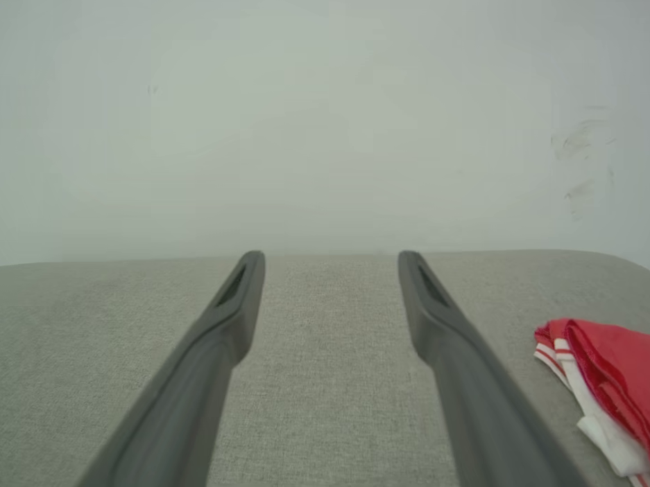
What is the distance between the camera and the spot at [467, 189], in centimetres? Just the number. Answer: 60.8
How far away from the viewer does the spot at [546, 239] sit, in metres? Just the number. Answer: 0.626
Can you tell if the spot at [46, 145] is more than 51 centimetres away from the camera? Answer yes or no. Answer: Yes
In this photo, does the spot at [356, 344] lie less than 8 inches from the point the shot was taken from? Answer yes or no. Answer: No
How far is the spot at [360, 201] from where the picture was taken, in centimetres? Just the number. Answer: 64.3
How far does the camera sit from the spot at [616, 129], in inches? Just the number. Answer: 21.1
